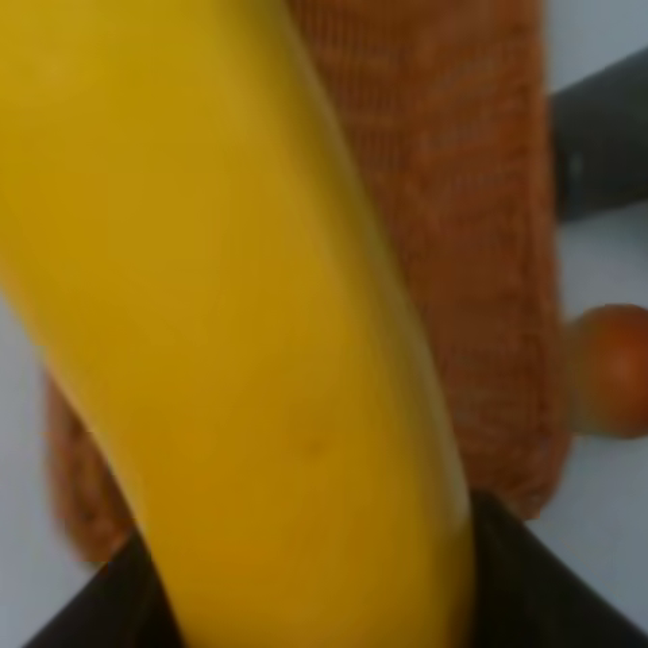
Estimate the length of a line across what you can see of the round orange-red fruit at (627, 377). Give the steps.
Physical size ≈ 6.2 cm
Opposite edges: (627, 304), (627, 438)
Size in the image = 438 - 304 = 134 px
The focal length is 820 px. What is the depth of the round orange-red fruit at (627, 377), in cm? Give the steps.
Distance = focal length · physical size / size in the image = 820 · 6.2 / 134 = 37.9 cm
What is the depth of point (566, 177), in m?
0.374
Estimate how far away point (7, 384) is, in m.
0.278
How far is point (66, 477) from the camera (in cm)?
22.6
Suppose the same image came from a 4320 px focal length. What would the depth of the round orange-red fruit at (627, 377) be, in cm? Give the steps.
Distance = focal length · physical size / size in the image = 4320 · 6.2 / 134 = 199.9 cm
